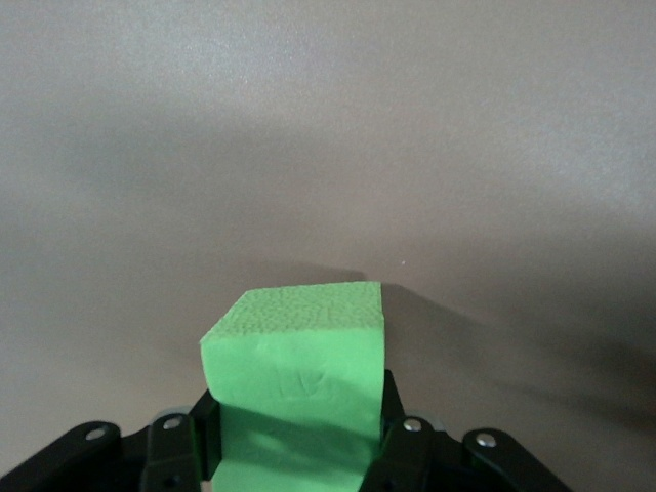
[request] What's the camera depth reading for the green block located at x=296, y=343?
[reply] approximately 4.8 inches
[request] The point at x=448, y=438 vs the point at x=298, y=178: is the first one nearer the camera?
[reply] yes
[request] Where along the depth axis is the point at x=105, y=371, counting from the camera?
[reply] approximately 9.0 inches
[request] Is the point at x=502, y=158 in excess of 3 inches from the lens?
[reply] yes
[request] Tell me how far into the scene the point at x=347, y=25 sits, measured from the camera.
[reply] approximately 6.6 inches
